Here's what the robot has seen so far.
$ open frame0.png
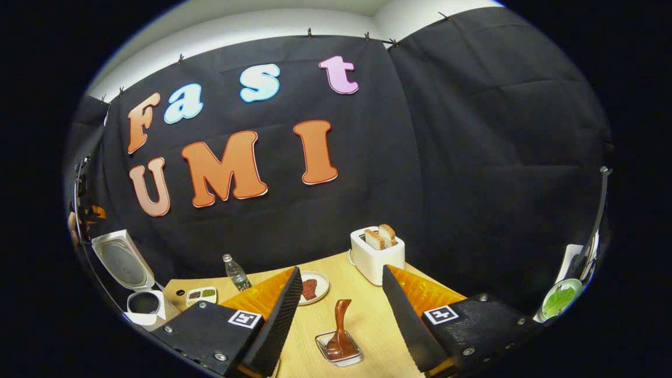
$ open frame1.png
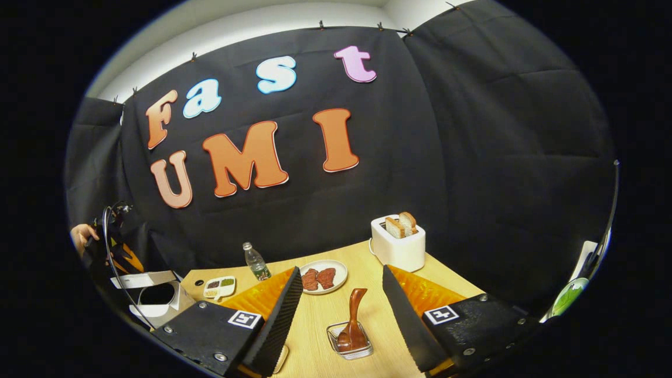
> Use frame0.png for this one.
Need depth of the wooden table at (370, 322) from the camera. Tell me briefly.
I'd estimate 38.7 cm.
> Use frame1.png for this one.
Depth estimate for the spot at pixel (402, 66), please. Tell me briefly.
Around 76.1 cm.
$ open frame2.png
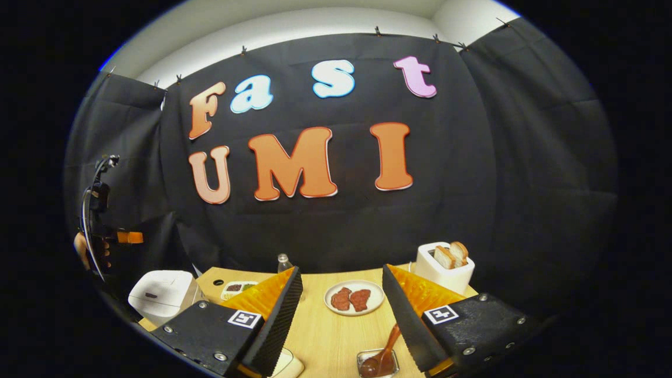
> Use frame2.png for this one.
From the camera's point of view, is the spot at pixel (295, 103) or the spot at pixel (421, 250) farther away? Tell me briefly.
The spot at pixel (295, 103) lies farther out.
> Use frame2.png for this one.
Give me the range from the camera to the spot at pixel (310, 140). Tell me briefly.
75.1 cm from the camera.
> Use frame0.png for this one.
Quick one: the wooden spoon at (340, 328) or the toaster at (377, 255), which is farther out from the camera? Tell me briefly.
The toaster, by depth.
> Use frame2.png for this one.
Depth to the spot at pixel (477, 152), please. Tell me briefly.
Estimated at 71.2 cm.
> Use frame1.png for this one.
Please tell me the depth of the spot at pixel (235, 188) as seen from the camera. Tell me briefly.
About 76.8 cm from the camera.
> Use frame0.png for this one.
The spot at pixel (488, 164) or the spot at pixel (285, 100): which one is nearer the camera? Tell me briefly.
Looks like the spot at pixel (488, 164).
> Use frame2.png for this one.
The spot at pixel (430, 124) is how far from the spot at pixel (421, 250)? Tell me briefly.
Roughly 60.1 cm.
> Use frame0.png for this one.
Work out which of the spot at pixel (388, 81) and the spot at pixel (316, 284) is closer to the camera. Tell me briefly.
That would be the spot at pixel (316, 284).
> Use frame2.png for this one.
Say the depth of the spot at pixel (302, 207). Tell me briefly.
It's roughly 79.2 cm from the lens.
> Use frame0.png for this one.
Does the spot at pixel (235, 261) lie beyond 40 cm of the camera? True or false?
True
